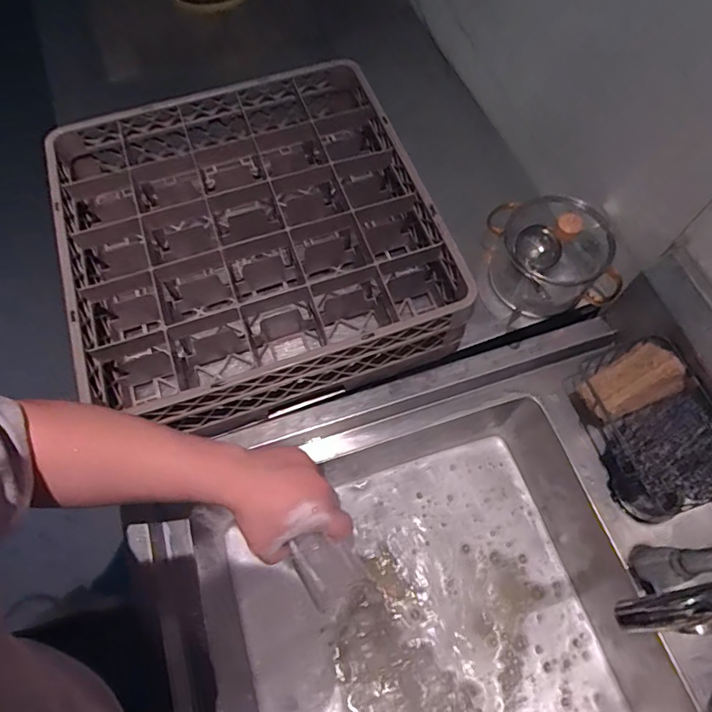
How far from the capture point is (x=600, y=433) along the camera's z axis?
2.270 feet

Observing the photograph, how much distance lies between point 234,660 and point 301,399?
38.7 centimetres

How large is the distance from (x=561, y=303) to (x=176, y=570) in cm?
65.2

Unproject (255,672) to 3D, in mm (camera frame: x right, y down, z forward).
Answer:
(-153, 478, 764)

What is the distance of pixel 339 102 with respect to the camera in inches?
34.60

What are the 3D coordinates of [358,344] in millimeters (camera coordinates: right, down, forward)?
(4, -14, 614)

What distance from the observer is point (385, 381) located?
729 mm

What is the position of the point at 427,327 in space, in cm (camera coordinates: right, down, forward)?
(9.1, -3.6, 63.7)

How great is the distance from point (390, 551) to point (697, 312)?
557 mm

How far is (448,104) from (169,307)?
0.773 meters

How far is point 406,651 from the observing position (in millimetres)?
765

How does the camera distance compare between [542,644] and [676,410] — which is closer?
[676,410]

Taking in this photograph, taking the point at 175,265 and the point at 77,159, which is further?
the point at 77,159

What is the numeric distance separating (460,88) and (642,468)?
879mm

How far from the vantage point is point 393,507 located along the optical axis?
0.855 meters

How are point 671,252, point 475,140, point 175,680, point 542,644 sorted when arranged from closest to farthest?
point 175,680 < point 671,252 < point 542,644 < point 475,140

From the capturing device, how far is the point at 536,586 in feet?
2.632

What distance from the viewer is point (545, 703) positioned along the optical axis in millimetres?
739

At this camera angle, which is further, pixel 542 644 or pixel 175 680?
pixel 542 644

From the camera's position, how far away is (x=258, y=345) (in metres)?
0.754

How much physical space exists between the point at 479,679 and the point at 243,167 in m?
0.901

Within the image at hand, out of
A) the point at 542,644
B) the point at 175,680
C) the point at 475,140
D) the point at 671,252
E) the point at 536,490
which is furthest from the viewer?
the point at 475,140

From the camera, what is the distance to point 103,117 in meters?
0.800
